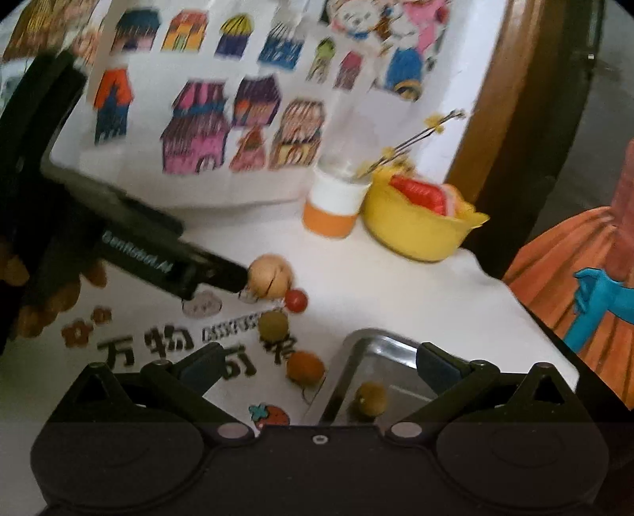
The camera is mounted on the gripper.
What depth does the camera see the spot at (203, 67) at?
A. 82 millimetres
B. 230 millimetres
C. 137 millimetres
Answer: B
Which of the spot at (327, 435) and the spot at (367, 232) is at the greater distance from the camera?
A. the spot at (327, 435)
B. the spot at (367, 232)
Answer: B
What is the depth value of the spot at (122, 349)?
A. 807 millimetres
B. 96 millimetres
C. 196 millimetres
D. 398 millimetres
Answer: C
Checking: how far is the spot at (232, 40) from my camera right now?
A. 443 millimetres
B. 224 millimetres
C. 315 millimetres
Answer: B
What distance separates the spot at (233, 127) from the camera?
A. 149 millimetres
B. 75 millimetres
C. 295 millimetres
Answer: C
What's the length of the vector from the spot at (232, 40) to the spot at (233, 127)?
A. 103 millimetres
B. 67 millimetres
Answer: A
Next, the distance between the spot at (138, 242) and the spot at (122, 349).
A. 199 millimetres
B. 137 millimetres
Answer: B
